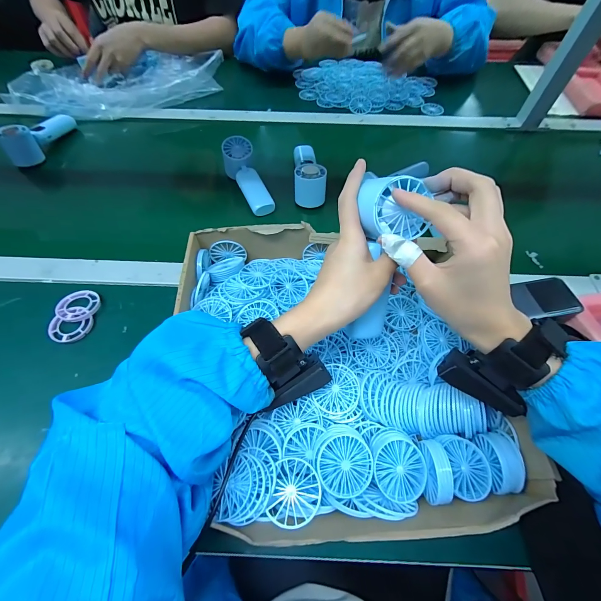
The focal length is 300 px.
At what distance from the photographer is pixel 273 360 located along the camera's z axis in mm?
235

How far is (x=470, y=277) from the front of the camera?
0.704ft

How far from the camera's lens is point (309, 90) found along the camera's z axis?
0.730 meters

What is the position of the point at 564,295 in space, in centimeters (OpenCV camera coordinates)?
(33.2, -0.6, 37.2)

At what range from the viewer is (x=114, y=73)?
0.717m

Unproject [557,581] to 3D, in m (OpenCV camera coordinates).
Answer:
(0.227, 0.249, 0.262)

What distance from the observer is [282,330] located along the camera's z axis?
9.47 inches

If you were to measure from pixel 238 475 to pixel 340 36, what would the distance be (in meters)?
0.752

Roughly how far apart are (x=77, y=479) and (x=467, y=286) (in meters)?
0.285

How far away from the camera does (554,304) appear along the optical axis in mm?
367

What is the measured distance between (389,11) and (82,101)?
76.5 cm

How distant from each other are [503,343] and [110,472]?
289 mm

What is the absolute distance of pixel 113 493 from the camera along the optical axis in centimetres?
17.8

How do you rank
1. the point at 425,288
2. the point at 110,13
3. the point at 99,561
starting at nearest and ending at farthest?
the point at 99,561, the point at 425,288, the point at 110,13

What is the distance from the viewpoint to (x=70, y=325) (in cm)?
39.9

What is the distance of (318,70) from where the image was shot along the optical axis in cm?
78.1

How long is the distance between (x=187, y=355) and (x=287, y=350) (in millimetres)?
75

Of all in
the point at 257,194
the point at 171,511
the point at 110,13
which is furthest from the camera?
the point at 110,13

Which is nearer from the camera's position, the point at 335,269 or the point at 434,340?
the point at 335,269

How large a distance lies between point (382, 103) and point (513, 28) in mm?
516

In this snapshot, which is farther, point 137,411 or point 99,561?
point 137,411

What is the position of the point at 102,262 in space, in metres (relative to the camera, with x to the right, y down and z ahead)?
(-0.306, -0.058, 0.458)

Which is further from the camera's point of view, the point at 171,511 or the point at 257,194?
the point at 257,194
